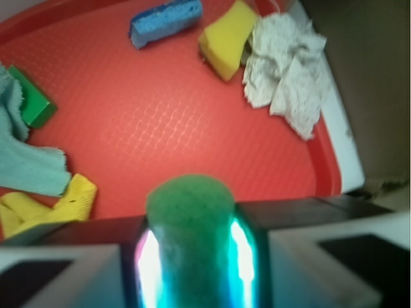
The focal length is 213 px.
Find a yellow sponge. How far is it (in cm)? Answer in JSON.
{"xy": [226, 38], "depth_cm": 18.0}
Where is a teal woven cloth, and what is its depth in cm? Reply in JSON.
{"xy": [22, 163], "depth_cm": 18.7}
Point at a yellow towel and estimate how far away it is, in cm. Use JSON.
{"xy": [47, 210], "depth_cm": 18.9}
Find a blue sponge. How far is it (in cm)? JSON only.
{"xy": [165, 19], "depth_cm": 19.1}
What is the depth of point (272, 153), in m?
0.217
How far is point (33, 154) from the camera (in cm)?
18.3
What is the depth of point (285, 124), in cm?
21.8
